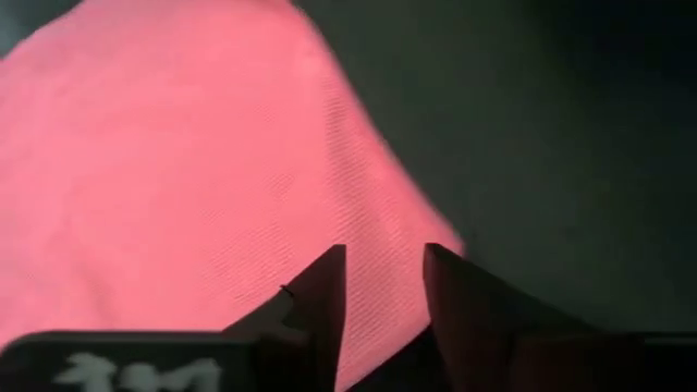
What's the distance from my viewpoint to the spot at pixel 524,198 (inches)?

About 5.5in.

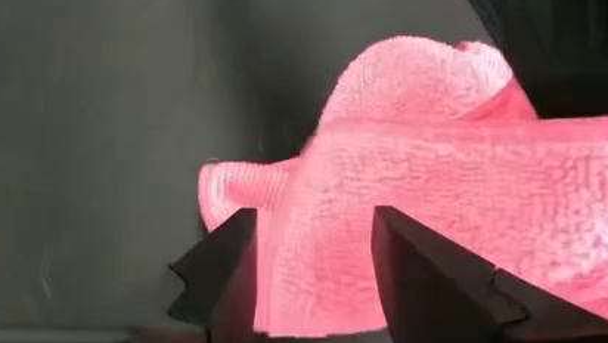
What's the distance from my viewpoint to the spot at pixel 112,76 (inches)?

About 8.0in.

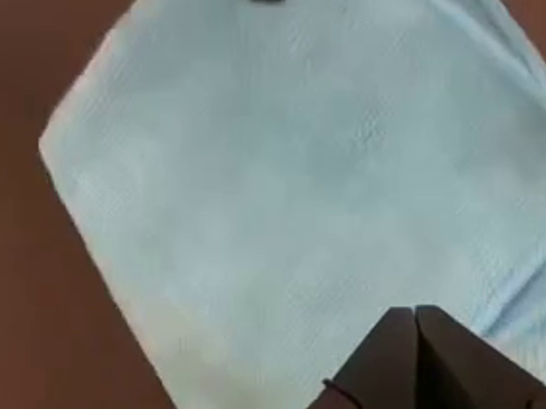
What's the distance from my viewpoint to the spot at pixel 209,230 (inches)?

About 7.8in.

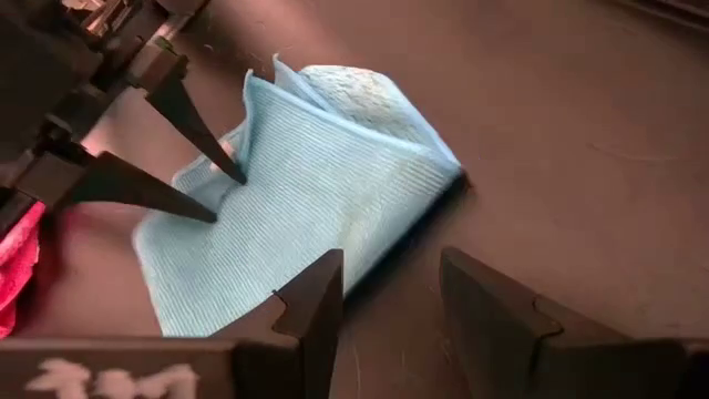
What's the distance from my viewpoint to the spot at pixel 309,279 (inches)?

About 3.2in.

